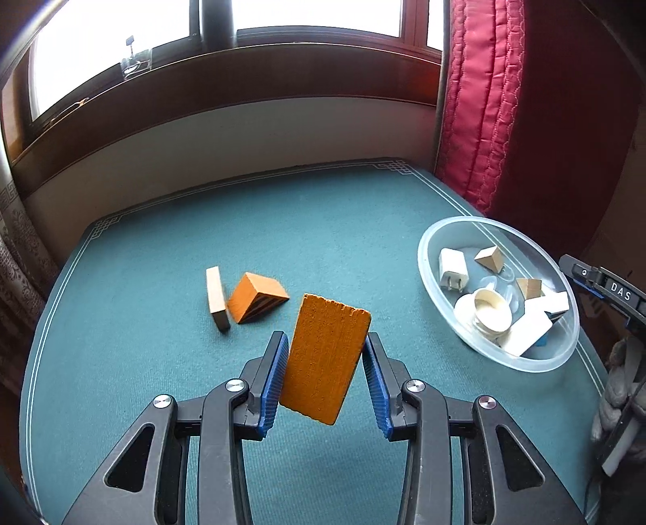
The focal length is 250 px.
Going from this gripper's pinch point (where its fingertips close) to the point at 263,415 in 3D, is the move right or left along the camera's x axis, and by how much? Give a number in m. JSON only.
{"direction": "left", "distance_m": 0.019}

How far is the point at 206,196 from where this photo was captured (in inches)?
16.01

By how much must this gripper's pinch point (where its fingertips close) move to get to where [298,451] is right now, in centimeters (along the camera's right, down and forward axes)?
(-1.7, 9.2, 1.4)

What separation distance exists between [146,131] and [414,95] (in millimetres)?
555

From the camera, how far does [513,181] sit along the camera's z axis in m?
0.30

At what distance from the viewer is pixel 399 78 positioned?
1.249 feet

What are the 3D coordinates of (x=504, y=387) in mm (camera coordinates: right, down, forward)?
(166, 104, 166)

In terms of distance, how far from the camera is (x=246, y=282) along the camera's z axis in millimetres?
225

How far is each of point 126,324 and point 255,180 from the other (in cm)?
34.0

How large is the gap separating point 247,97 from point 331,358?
452 mm

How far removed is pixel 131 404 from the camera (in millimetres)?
152

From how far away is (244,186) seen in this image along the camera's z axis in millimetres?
422

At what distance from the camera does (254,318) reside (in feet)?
0.74

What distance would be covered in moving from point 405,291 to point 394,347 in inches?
2.71

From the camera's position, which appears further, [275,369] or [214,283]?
[214,283]

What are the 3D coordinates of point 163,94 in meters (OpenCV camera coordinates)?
(-0.281, -0.315, 0.283)

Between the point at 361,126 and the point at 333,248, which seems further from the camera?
the point at 361,126

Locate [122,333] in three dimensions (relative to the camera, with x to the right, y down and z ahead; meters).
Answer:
(-0.222, 0.067, 0.204)

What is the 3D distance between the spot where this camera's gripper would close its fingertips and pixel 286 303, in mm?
116

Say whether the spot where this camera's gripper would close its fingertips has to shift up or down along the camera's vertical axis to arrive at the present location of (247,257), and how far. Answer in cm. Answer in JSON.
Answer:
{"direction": "up", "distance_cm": 5.4}

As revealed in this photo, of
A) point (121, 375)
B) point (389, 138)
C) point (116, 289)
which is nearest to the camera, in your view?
point (121, 375)

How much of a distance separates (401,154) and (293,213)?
1.158 ft

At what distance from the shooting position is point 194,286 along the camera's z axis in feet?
0.83

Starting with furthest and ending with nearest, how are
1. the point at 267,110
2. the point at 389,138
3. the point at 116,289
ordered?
the point at 389,138 → the point at 267,110 → the point at 116,289

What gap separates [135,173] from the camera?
1.201ft

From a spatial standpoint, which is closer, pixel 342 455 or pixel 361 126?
pixel 342 455

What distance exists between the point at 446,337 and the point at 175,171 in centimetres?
52.6
